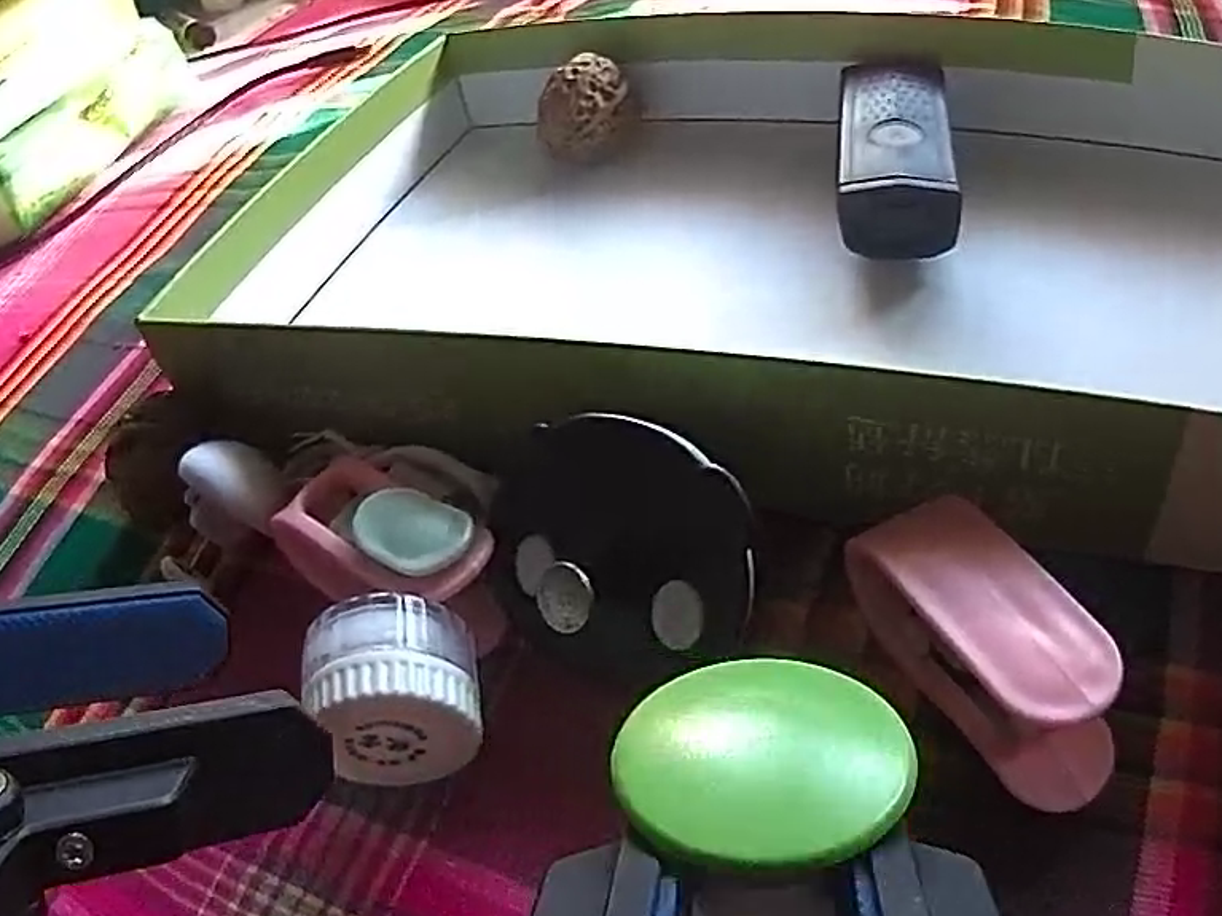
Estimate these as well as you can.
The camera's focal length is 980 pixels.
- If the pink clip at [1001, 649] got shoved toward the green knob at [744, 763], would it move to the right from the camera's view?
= no
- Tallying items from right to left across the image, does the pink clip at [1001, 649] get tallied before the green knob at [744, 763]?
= yes
